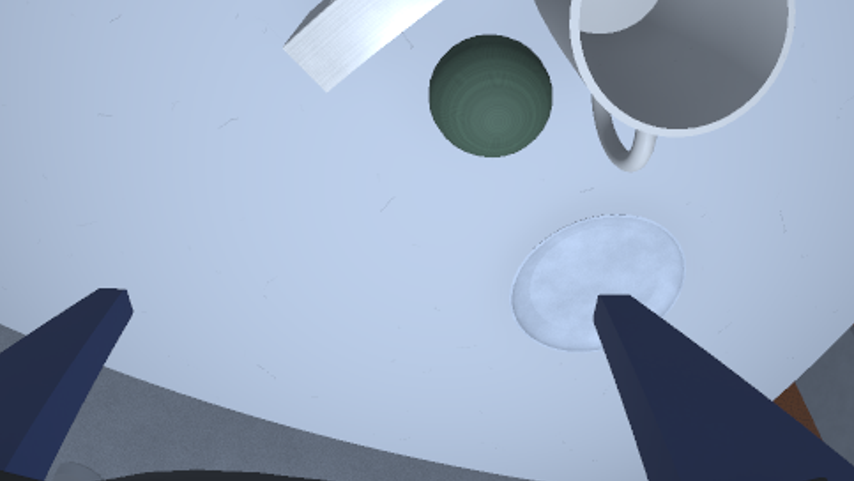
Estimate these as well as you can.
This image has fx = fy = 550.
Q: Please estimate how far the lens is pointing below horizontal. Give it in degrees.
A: Roughly 53°
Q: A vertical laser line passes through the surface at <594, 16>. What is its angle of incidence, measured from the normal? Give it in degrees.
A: Roughly 0°
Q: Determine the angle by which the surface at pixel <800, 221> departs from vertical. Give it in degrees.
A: Roughly 90°
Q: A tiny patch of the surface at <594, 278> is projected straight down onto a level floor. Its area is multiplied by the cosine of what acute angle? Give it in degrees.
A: Roughly 0°
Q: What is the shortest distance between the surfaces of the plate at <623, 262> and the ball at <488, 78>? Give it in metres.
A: Roughly 0.086 m
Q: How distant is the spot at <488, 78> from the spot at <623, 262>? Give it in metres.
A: Roughly 0.207 m
